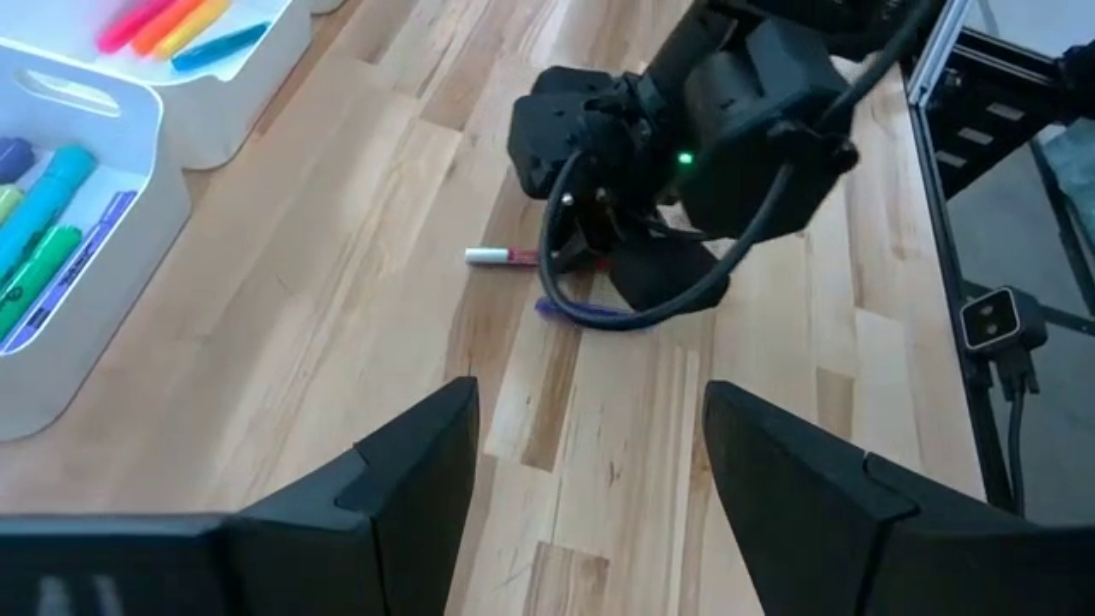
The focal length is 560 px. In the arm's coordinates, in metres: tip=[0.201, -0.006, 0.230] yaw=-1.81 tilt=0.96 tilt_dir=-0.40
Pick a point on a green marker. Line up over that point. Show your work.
Green marker: pixel (62, 238)
Going straight down, the gripper lands at: (471, 584)
Error right in the picture: about -0.255 m
Error up in the picture: about 0.168 m
Picture right, in the arm's axes = (cos(yaw), sin(yaw)) = (cos(-1.81), sin(-1.81)) = (-0.237, -0.972)
Picture up, in the arm's axes = (-sin(yaw), cos(yaw)) = (0.972, -0.237)
Move = error right * picture right + error up * picture up = -0.255 * (-0.237, -0.972) + 0.168 * (0.972, -0.237) = (0.224, 0.208) m
Goal = tip + move = (0.201, -0.006) + (0.224, 0.208) = (0.425, 0.202) m
Length of the move = sqrt(0.224^2 + 0.208^2) = 0.306 m
Lined up to begin with (within 0.02 m)? 0.306 >= 0.02, so no
